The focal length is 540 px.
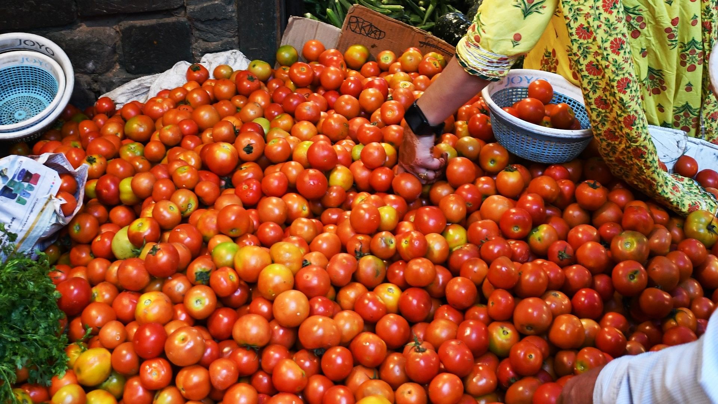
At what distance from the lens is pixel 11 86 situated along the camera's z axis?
11.2 feet

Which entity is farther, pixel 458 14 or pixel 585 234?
pixel 458 14

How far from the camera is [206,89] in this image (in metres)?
3.75

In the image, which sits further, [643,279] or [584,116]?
[584,116]

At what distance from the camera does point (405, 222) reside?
2.68m

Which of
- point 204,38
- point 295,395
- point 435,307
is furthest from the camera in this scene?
point 204,38

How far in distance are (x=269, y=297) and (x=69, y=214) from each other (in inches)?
46.2

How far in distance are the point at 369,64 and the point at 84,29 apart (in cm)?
201

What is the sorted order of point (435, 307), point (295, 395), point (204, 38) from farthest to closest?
point (204, 38) > point (435, 307) > point (295, 395)

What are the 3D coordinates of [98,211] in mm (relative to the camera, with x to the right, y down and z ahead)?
(-1350, 49, 2781)

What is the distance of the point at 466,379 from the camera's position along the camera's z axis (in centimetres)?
208

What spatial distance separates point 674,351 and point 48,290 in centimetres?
213

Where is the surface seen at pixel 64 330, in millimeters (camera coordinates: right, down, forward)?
(-1230, 538, 2238)

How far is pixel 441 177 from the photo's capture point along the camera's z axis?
2.96 m

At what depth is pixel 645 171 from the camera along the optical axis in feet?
8.35

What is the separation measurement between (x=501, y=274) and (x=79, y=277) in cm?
185

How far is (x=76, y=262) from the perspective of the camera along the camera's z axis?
2.63 metres

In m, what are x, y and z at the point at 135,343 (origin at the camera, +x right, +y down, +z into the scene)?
(-0.85, 0.54, 2.04)

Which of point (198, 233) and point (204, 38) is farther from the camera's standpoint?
point (204, 38)

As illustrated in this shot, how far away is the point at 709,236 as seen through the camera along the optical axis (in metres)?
2.58

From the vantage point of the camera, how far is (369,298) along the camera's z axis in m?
2.28

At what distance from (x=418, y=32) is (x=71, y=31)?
2.48 meters

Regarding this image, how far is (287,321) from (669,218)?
200 cm
